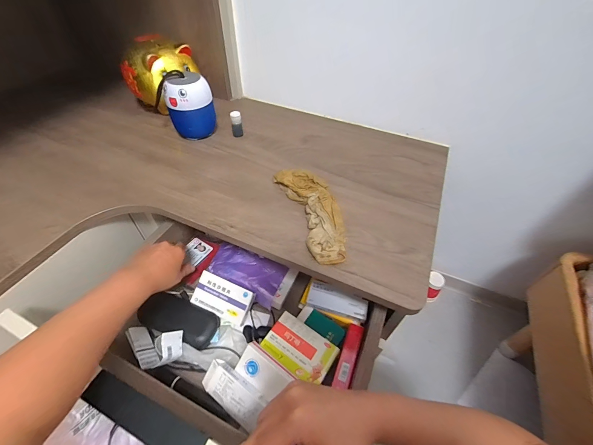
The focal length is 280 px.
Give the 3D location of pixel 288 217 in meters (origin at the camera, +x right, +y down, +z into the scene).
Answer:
(-0.014, -0.009, 0.455)

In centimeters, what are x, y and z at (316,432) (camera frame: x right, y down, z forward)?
(1.7, 17.8, 23.9)

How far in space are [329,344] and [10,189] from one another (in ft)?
2.016

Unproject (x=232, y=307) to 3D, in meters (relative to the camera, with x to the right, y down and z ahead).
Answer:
(-0.110, 0.147, 0.483)

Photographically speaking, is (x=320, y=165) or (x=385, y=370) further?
(x=385, y=370)

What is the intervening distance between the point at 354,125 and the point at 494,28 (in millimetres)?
357

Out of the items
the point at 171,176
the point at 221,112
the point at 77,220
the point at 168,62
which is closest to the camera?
the point at 77,220

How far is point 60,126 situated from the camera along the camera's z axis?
63.2 centimetres

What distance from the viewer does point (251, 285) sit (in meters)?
0.501

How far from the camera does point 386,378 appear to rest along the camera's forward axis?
2.442ft

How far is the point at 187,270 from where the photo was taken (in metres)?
0.494

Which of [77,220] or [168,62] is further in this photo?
[168,62]

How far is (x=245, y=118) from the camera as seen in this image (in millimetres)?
650

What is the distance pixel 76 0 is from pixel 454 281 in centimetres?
127.6

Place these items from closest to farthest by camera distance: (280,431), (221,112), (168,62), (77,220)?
1. (280,431)
2. (77,220)
3. (168,62)
4. (221,112)

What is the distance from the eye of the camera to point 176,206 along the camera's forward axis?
0.467 meters

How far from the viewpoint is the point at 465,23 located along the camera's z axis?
0.692 meters

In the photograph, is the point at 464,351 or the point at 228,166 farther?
the point at 464,351

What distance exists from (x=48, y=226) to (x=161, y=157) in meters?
0.215

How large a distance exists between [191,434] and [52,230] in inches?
14.31

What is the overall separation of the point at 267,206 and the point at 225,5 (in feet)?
1.490

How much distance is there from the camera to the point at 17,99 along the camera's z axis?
0.695m

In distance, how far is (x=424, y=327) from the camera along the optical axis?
830 millimetres
